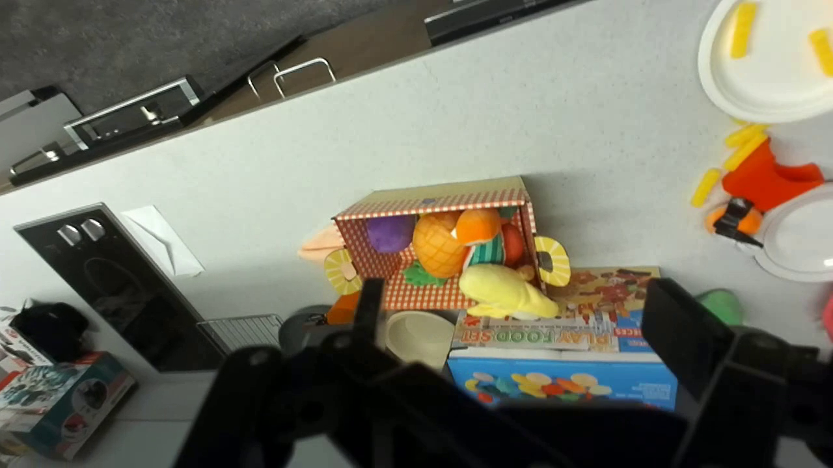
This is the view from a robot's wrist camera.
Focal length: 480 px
Input: Give me the depth of the red-checked basket. (Unit: cm) Tell me briefly.
Output: Maybe 65.2 centimetres.
Input: What's the orange ball's width (cm)? Tell me briefly.
Output: Approximately 5.9 centimetres.
Input: How much distance lies between the red-checked basket seen at [429, 197] and the yellow plush banana seen at [504, 291], point to point (cm)? Tell me briefly.
Output: Around 16.1 centimetres, point to point.
Input: Find the real distance, not the image one, between the pineapple seen at [438, 243] and the blue play food box seen at [566, 370]. (Unit: cm) Tell me briefly.
Output: Somewhere around 23.7 centimetres.
